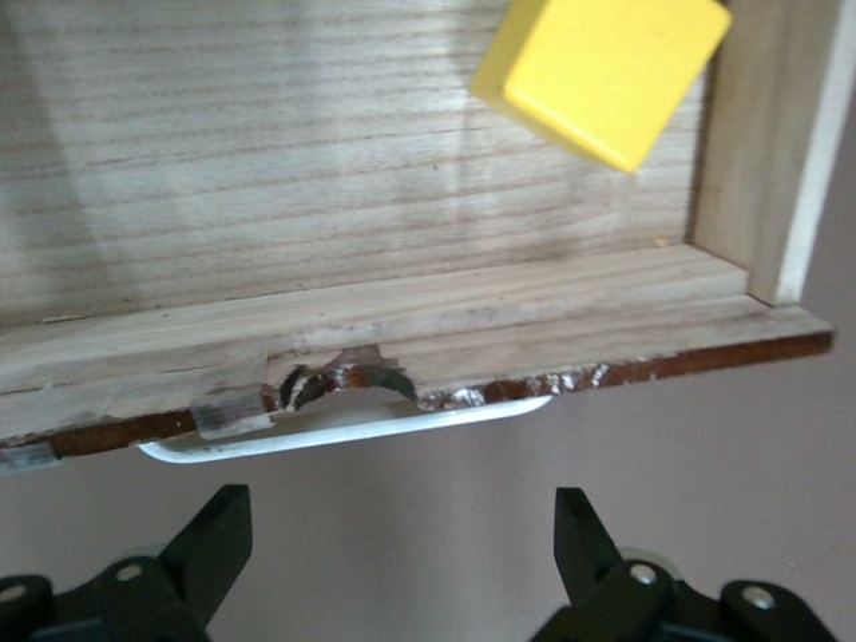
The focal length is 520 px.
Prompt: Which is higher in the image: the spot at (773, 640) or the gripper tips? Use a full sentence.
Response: The gripper tips are higher in the image.

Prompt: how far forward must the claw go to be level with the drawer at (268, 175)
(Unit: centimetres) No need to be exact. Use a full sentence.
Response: Along the tool axis, the drawer at (268, 175) sits beyond the tool tip by 3 cm.

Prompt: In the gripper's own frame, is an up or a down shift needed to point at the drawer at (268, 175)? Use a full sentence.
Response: In gripper coordinates, pointing straight at the drawer at (268, 175) requires the gripper to move up.

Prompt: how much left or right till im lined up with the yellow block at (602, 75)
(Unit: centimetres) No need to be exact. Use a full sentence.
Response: To line the gripper up with the yellow block at (602, 75), it needs to move 6 cm to the right.

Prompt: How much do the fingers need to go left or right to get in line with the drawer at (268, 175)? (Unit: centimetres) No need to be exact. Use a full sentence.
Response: The arm's lateral step to align the jaws with the drawer at (268, 175) is 5 cm to the left.

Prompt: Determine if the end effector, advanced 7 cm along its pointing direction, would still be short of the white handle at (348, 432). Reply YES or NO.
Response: NO

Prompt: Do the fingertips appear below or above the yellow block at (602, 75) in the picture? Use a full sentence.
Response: In the picture, the fingertips are below the yellow block at (602, 75).

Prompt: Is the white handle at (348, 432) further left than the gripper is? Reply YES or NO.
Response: YES

